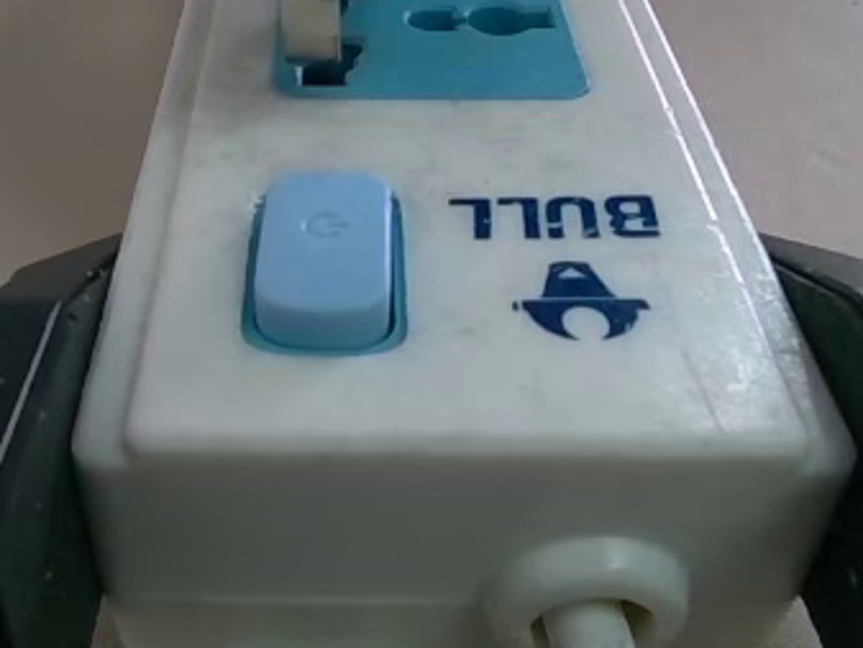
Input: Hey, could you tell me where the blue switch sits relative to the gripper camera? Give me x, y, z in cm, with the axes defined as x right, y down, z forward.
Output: [0.0, 0.8, 7.9]
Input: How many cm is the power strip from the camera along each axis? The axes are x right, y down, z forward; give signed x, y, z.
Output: [2.0, 1.7, 7.4]
